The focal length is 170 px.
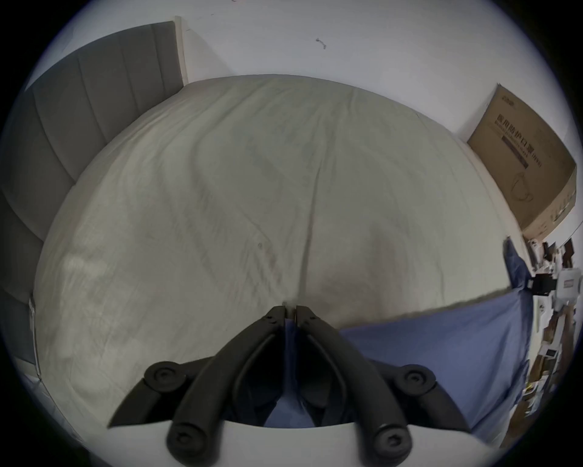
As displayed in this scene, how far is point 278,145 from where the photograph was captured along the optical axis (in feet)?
0.665

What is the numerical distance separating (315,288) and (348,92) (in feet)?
1.946

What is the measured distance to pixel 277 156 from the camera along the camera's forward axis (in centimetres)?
19.1

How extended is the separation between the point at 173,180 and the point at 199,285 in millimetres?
130

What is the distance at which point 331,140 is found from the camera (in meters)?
0.223

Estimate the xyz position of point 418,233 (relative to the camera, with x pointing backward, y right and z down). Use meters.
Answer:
(-0.157, 0.140, -0.001)

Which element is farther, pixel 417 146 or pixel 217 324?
pixel 417 146

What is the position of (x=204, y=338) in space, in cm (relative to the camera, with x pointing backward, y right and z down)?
(-9.6, -6.0, 7.2)

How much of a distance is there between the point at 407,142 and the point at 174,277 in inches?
17.09

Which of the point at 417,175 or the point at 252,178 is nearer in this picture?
the point at 252,178

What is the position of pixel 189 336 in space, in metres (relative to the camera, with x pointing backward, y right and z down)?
(-0.094, -0.073, 0.072)

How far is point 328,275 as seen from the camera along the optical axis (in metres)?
0.128

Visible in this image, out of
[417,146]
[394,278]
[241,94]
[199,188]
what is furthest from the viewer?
[241,94]

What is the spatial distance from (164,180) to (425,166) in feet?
1.315

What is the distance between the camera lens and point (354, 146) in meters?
0.224

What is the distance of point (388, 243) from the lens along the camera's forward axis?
0.481ft

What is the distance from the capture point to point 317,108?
0.945ft

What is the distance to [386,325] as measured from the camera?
11.1 cm

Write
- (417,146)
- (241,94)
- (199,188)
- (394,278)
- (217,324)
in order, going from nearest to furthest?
(217,324), (394,278), (199,188), (417,146), (241,94)

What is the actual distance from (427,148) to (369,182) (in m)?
0.274

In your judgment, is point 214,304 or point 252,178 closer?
point 214,304

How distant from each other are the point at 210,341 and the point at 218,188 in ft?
0.449

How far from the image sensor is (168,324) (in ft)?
0.313
